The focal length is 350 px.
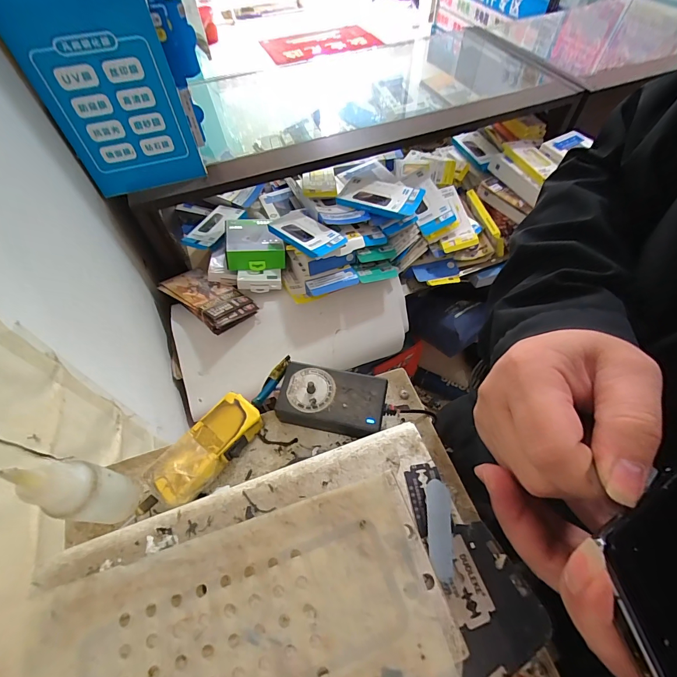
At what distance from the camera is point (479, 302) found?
1.086 metres

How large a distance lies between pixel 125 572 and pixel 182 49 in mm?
813

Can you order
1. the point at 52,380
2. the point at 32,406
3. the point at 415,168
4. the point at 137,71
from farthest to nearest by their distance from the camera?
the point at 415,168, the point at 137,71, the point at 52,380, the point at 32,406

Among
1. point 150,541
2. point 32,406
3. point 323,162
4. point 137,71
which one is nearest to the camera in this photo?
point 150,541

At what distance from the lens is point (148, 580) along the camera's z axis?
147mm

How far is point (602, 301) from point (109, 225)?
32.91 inches

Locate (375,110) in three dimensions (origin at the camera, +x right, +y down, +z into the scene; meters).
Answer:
(0.128, -0.787, 1.206)

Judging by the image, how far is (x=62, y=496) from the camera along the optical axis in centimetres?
21.1

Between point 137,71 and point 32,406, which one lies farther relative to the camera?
point 137,71

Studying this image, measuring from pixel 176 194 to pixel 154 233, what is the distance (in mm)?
112

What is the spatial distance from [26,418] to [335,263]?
0.633 metres

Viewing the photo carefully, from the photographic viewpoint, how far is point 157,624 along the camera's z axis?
0.140 metres

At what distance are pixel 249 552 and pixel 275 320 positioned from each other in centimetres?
73.4

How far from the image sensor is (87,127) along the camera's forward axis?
0.627 metres

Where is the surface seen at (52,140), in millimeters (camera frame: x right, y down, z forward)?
(-482, -333, 589)

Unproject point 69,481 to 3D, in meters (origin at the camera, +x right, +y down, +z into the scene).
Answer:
(-0.165, 0.088, 0.214)

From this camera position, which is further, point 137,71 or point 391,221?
point 391,221

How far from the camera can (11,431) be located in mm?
322

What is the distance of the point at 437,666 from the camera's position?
0.134 m

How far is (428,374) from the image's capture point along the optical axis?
1.396m

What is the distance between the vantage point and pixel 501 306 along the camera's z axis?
9.69 inches

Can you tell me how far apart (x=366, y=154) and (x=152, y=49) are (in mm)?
459

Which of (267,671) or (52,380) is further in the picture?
(52,380)
